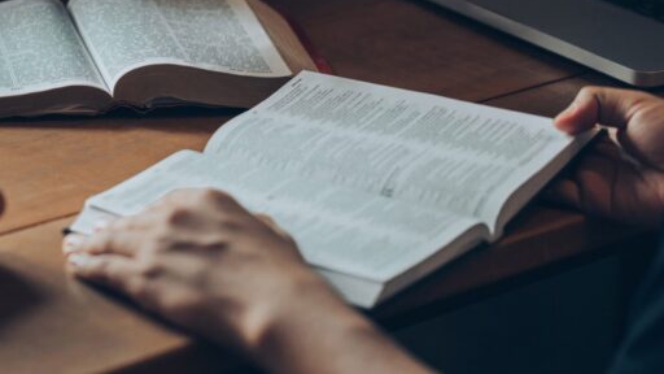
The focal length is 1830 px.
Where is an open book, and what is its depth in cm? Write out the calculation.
Position in the image: (366, 178)
Edge pixels: (86, 205), (592, 135)
Apparent size = √((592 − 86)² + (205 − 135)²) = 511 px
Physical size ≈ 27.2 cm
Distance = focal length × physical size / apparent size = 1830 × 27.2 / 511 = 97.4 cm
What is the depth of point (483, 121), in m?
1.032
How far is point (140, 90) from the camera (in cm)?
106.7
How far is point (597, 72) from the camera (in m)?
1.140
